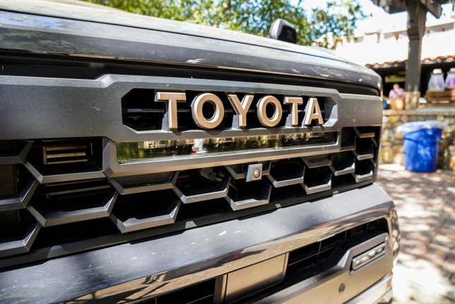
In this image, the depth of the bronze toyota badge at (238, 109) is roughly 122.1 centimeters.
In this image, the depth of the letter o at (200, 114) is roughly 115.7 centimeters.
In this image, the depth of the point at (253, 98) is roughly 127.1 centimeters.
In this image, the depth of the point at (291, 139) is roughly 140.7 centimeters.
In this image, the depth of the point at (46, 108) is roughly 99.0 centimeters.
In this image, the depth of the point at (148, 136) is roughly 109.5 centimeters.
In the real scene, the bronze toyota badge at (238, 109) and the point at (46, 108) are separated by 46.8 centimeters, point to point.
